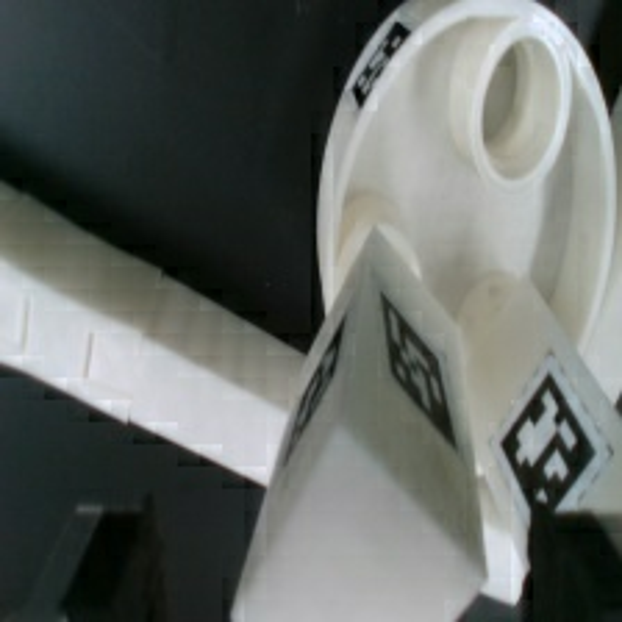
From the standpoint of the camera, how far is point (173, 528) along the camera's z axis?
8.27 inches

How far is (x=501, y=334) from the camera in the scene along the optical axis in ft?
0.512

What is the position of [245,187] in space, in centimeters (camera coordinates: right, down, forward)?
(-2.7, -2.6, 17.2)

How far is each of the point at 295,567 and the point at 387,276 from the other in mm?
54

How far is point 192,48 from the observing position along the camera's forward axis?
0.517 feet

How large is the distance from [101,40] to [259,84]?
0.181 ft

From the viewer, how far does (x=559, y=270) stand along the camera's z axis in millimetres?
175

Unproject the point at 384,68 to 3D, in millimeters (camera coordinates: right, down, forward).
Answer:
(22, -43, 141)

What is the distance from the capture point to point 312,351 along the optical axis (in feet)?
0.446

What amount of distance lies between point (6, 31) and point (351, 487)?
0.501 ft

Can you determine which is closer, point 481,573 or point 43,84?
point 481,573

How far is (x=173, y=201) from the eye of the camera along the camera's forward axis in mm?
171

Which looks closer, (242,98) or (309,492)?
(309,492)

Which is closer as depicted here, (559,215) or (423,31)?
(423,31)

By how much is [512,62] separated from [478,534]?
0.370 ft

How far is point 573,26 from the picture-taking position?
0.165 meters

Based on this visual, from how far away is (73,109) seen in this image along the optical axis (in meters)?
0.159
